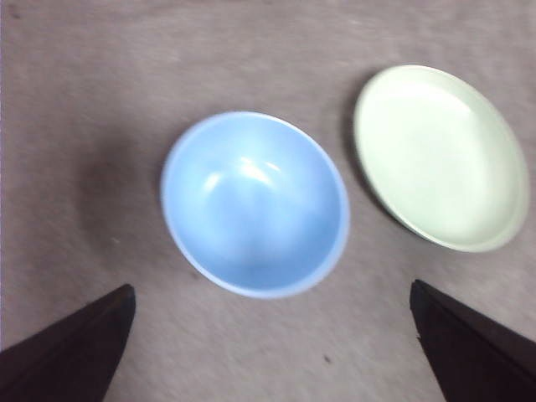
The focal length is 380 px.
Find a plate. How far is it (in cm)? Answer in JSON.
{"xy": [440, 158], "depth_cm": 40.4}
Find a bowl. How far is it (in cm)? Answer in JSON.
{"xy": [255, 203], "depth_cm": 31.4}
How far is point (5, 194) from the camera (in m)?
0.27
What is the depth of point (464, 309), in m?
0.10
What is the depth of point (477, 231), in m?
0.38
